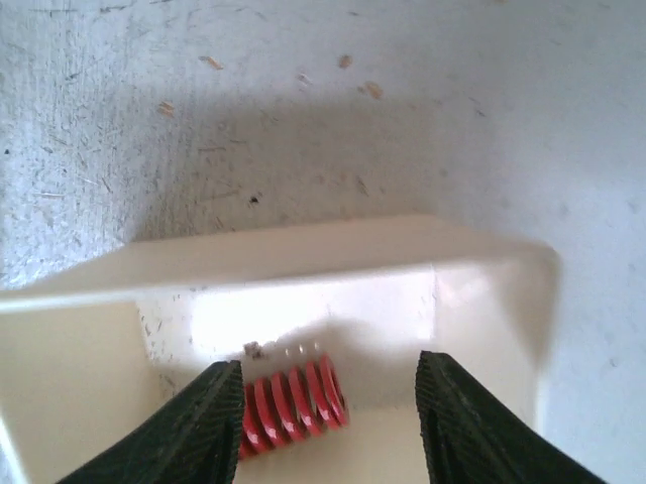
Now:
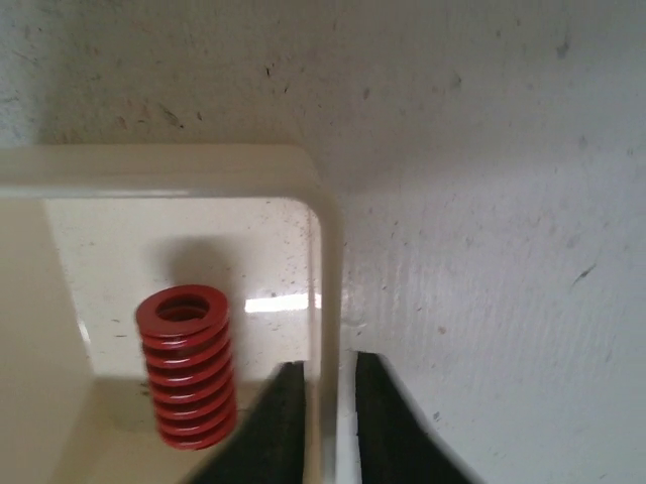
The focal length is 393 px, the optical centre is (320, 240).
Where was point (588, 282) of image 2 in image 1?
[612, 370]
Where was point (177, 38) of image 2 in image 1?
[388, 133]
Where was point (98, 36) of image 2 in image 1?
[331, 116]
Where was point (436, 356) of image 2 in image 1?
hidden
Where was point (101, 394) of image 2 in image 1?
hidden
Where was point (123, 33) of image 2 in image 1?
[351, 119]
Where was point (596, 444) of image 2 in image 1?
out of view
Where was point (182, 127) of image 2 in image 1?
[366, 195]
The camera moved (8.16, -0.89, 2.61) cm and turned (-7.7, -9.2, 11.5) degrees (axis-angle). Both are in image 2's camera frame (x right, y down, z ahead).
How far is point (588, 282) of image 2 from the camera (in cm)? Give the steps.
In image 1: (612, 370)
Lens distortion: small
Corrected for the turn = (612, 370) rotated by (7.7, 9.2, -11.5) degrees = (732, 255)
Parallax in x = 732 - 588 = 144 px
Pixels from centre = 732 - 320 = 412 px
Depth = (focal length * move right - pixels from centre * move ahead) / parallax = (393 * 8.16 - 412 * 2.61) / 144 = (3206.88 - 1075.32) / 144 = 2131.56 / 144 = 14.8 cm
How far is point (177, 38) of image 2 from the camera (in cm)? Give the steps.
In image 1: (388, 133)
Lens distortion: small
Corrected for the turn = (388, 133) rotated by (7.7, 9.2, -11.5) degrees = (430, 49)
Parallax in x = 430 - 177 = 253 px
Pixels from centre = 430 - 320 = 110 px
Depth = (focal length * move right - pixels from centre * move ahead) / parallax = (393 * 8.16 - 110 * 2.61) / 253 = (3206.88 - 287.1) / 253 = 2919.78 / 253 = 11.5 cm
